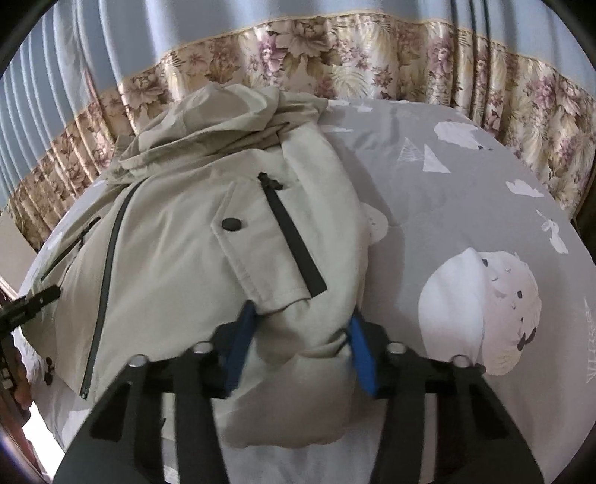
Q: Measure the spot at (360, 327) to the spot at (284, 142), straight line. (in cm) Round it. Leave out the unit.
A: 23
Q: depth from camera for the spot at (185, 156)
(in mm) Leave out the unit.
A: 259
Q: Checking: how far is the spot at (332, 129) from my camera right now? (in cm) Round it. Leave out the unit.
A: 32
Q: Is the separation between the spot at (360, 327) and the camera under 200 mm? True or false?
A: true
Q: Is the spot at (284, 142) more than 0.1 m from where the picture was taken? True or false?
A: true
